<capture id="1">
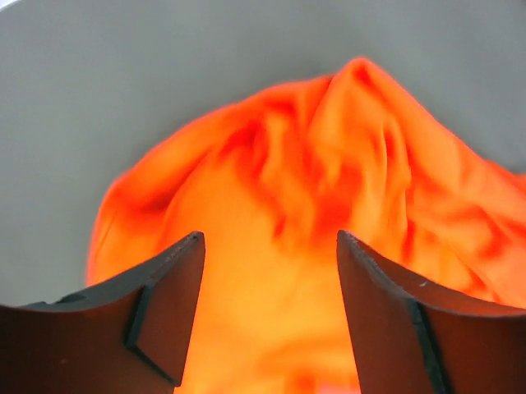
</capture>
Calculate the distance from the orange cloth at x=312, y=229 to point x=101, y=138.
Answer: ~7.5 in.
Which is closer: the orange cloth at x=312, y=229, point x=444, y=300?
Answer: Point x=444, y=300.
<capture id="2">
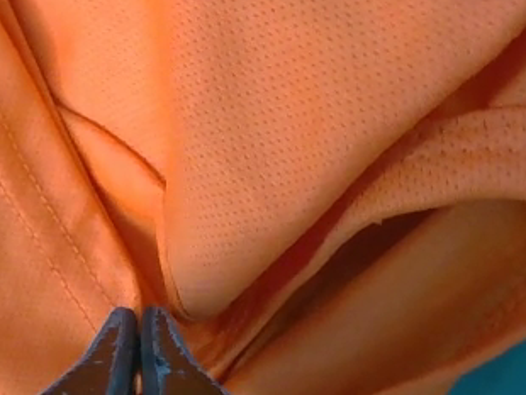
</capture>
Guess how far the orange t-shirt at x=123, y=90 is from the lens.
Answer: ~5.5 in.
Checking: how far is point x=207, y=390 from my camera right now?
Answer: ~3.7 in.
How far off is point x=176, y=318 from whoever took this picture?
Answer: ~5.6 in.
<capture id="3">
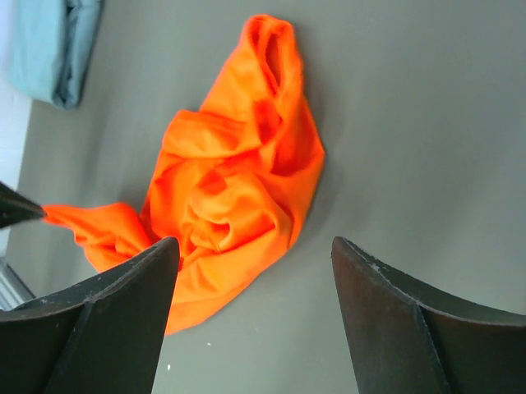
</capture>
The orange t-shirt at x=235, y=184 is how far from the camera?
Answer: ~12.0 in.
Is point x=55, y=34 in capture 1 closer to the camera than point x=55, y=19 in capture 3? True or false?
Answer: True.
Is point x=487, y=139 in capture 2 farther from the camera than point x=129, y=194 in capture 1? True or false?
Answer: False.
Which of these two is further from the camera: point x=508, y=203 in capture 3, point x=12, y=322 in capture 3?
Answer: Point x=508, y=203 in capture 3.
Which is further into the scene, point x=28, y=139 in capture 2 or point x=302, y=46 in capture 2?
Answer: Point x=28, y=139 in capture 2.
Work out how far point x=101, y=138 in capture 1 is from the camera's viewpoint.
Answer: ~10.3 in.
